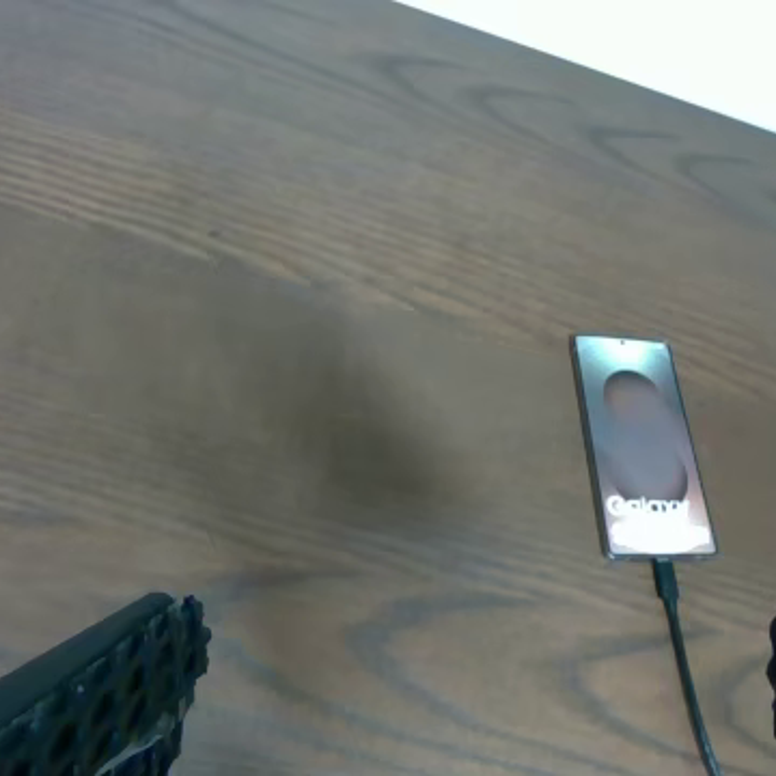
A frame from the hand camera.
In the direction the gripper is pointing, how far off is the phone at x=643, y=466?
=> 32.7 centimeters
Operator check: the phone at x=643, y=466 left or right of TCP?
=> right
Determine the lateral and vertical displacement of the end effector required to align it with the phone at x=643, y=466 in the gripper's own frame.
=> 10.3 centimeters right and 18.0 centimeters down
